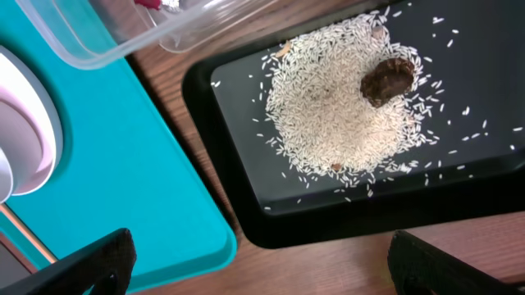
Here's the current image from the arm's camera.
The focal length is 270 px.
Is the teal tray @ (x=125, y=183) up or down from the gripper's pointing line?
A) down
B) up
A) down
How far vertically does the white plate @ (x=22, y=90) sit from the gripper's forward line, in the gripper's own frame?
1.2 cm up
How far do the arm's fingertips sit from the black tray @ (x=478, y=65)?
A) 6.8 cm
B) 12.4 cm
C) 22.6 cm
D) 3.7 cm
C) 22.6 cm
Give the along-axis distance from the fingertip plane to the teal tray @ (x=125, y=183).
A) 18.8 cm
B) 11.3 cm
A) 18.8 cm
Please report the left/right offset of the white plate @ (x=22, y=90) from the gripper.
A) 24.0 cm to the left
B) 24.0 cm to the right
A) 24.0 cm to the left
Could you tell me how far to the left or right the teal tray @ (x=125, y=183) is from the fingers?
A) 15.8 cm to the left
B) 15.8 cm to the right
A) 15.8 cm to the left
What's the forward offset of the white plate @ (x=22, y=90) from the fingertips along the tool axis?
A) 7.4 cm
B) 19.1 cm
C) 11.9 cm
B) 19.1 cm
